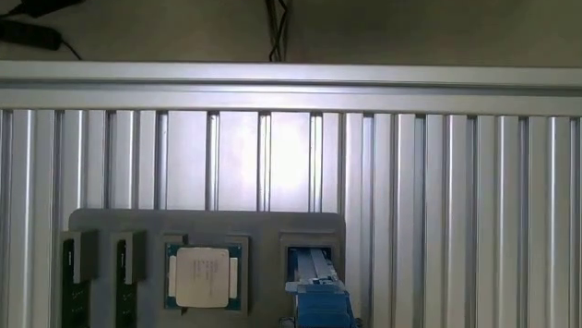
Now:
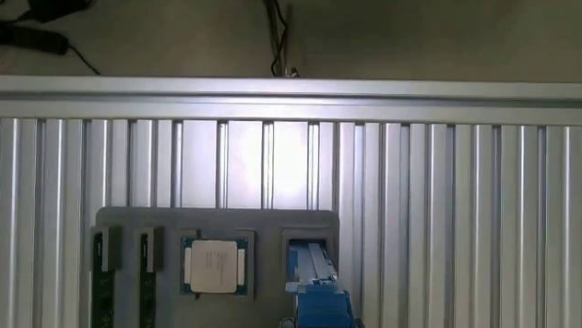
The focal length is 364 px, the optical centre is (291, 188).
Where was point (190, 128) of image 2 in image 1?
[176, 120]
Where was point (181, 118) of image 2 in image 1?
[166, 109]
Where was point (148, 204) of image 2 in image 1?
[128, 206]
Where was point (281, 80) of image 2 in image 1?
[280, 66]
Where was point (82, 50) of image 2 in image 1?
[75, 45]
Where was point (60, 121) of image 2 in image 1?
[29, 112]
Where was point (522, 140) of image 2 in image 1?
[553, 134]
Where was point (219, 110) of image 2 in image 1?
[209, 99]
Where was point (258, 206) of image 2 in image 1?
[253, 208]
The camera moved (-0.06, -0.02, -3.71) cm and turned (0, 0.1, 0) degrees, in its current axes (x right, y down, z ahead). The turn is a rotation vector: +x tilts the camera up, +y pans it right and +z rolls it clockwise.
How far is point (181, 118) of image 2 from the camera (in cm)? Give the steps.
Same point in image 1: (166, 109)
Lens distortion: small
Corrected for the turn = (166, 109) rotated by (0, -0.1, 0) degrees = (165, 109)
Parallax in x = 165 − 181 = -16 px
Pixels from centre = 165 − 291 = -126 px
Depth = (focal length × move right − pixels from centre × move ahead) ÷ parallax = (364 × (-0.06) − (-126) × (-3.71)) ÷ (-16) = (-21.84 − 467.46) ÷ (-16) = -489.3 ÷ (-16) = 30.6 cm
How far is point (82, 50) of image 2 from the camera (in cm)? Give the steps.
Same point in image 1: (75, 45)
Lens distortion: small
Corrected for the turn = (75, 45) rotated by (0, -0.1, 0) degrees = (74, 45)
Parallax in x = 74 − 82 = -8 px, too small to triangulate
Estimated depth ≈ 115.1 cm
